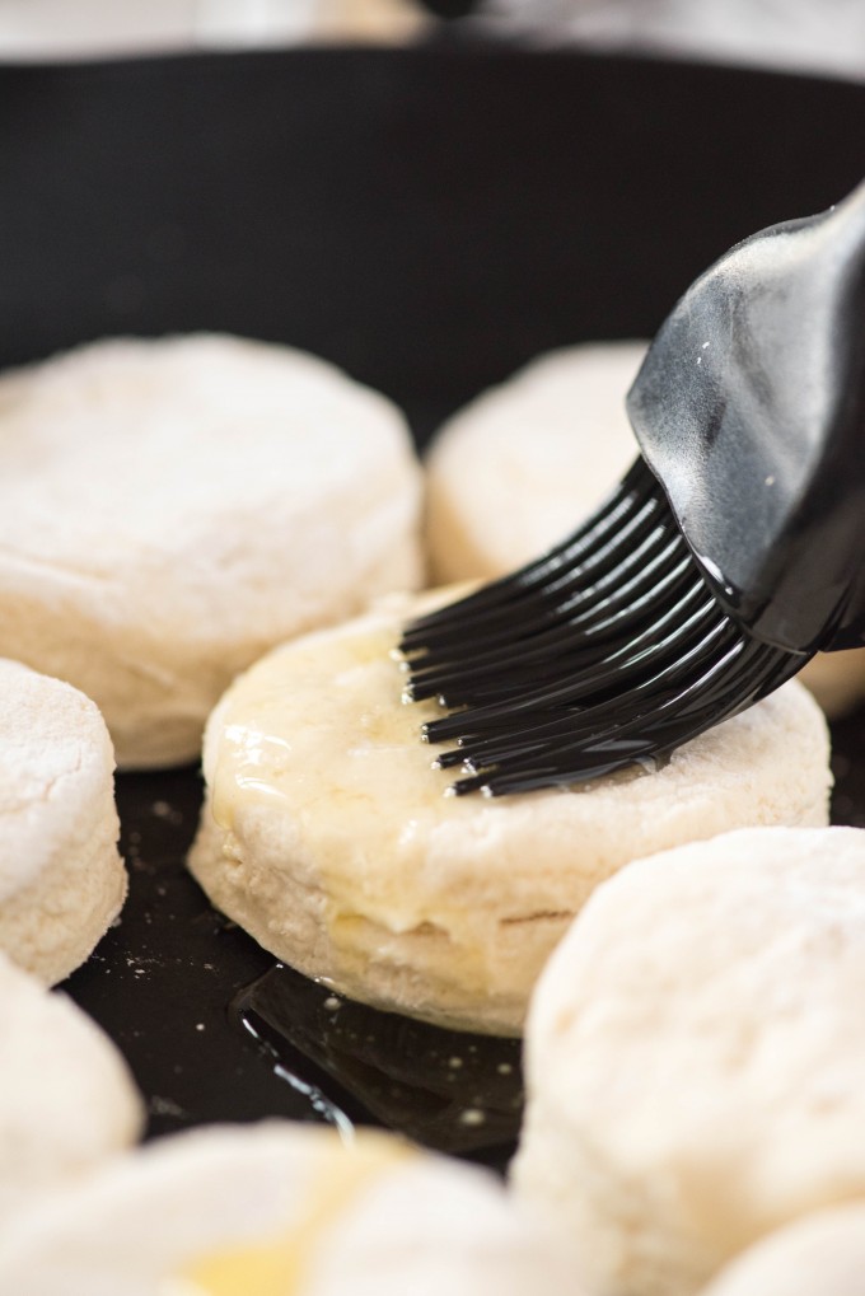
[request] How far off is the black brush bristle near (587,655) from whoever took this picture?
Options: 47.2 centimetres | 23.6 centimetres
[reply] 23.6 centimetres
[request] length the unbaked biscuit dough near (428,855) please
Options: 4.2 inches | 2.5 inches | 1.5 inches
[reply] 2.5 inches
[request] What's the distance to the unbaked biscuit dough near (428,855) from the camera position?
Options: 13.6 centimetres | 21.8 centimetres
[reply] 21.8 centimetres
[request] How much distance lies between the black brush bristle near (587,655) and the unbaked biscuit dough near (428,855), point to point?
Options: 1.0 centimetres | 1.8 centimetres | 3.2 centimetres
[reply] 3.2 centimetres
